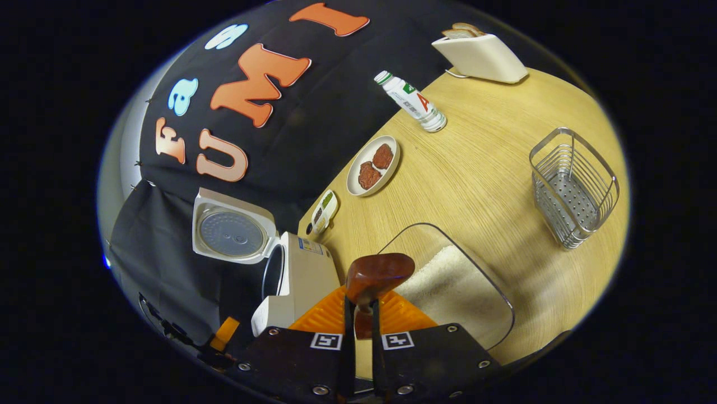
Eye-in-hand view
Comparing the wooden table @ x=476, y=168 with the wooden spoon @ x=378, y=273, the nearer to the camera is the wooden spoon.
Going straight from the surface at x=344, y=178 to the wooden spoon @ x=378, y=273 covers 60.8 centimeters.
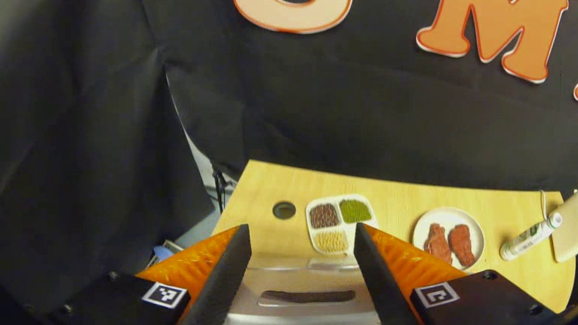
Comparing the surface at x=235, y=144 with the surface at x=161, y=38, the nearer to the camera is the surface at x=161, y=38.
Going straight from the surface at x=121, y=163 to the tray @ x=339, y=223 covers 65.0 centimeters.
